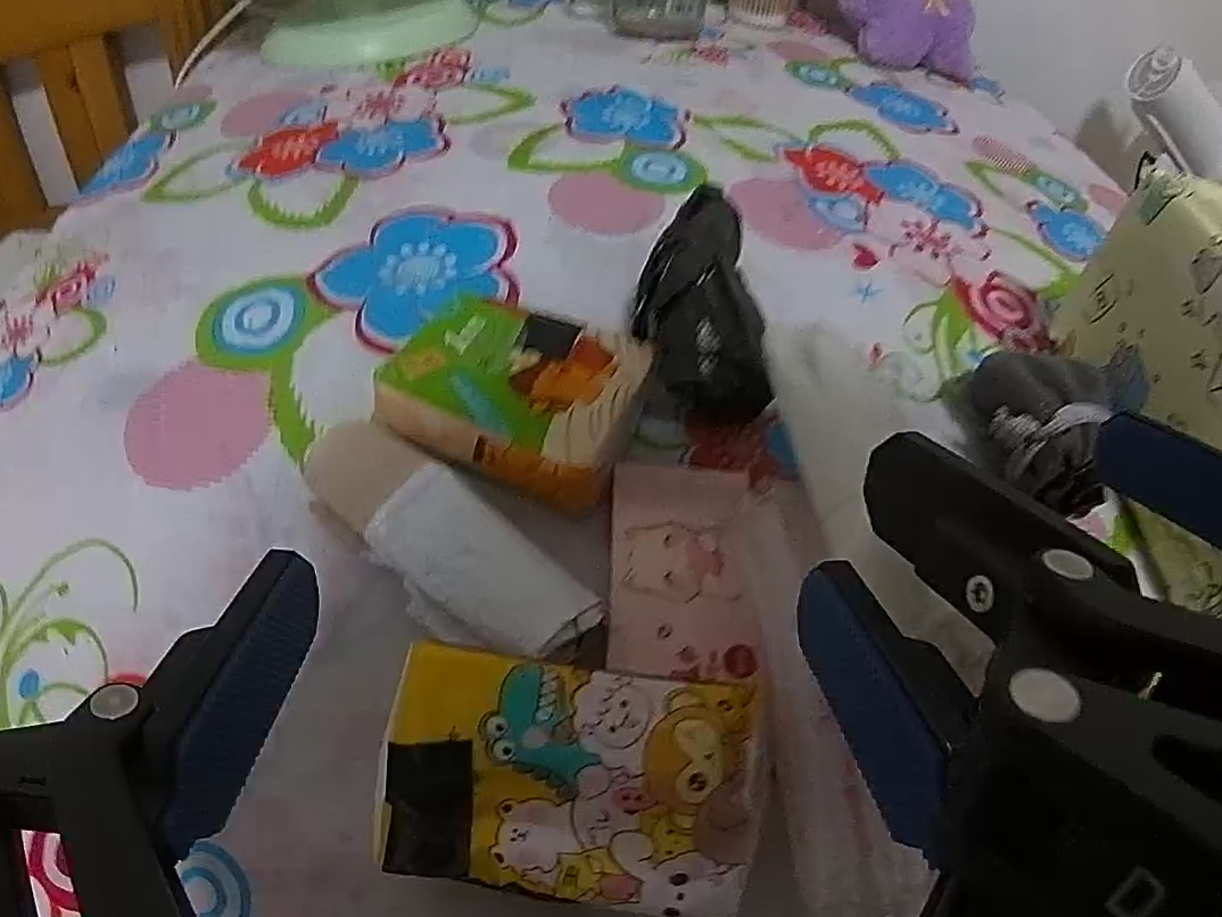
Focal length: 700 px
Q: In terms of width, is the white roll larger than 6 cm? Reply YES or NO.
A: NO
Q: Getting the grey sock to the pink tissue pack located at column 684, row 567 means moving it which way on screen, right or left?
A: left
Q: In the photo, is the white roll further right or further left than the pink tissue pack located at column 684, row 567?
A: left
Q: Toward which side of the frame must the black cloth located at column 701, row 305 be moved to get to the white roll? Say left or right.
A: left
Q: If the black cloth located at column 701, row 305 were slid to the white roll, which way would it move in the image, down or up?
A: down
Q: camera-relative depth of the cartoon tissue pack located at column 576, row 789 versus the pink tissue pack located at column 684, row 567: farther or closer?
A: closer
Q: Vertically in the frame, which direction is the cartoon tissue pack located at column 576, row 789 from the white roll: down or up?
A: down
